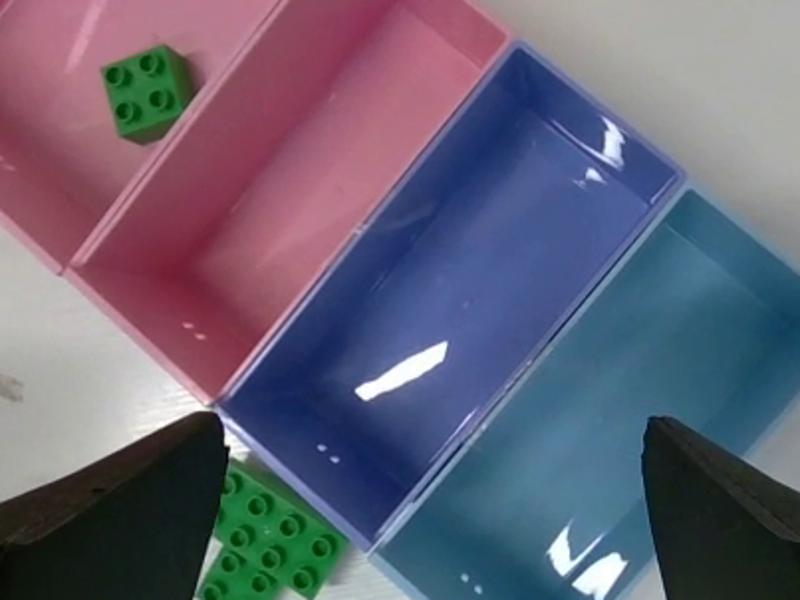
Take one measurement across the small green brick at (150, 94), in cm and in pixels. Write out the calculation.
Real size ≈ 3.5 cm
Edge pixels: (111, 105), (192, 83)
Size in pixels = √((192 − 111)² + (105 − 83)²) = 84 px
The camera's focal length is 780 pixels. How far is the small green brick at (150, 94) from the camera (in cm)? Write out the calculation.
Depth = focal length × real size ÷ size in pixels = 780 × 3.5 ÷ 84 = 32.5 cm
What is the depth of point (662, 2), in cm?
32.6
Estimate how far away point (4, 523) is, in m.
0.09
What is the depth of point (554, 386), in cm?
32.9
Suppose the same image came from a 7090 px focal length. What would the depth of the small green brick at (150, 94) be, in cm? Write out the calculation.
Depth = focal length × real size ÷ size in pixels = 7090 × 3.5 ÷ 84 = 295.4 cm
